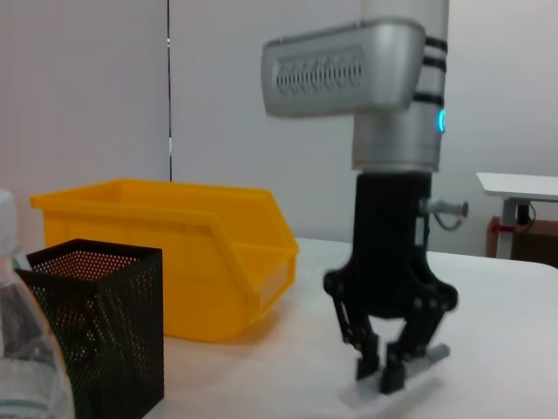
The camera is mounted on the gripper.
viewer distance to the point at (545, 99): 238 centimeters
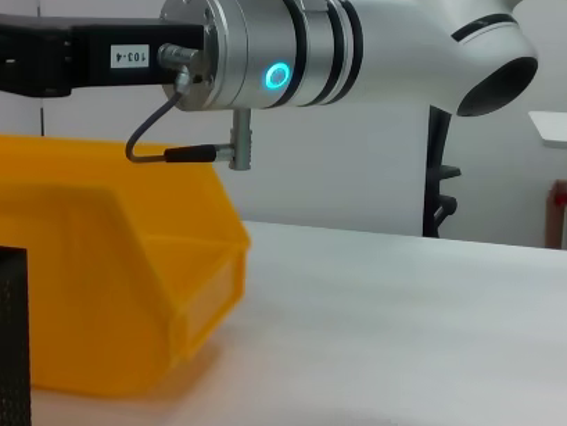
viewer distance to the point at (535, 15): 250 centimeters
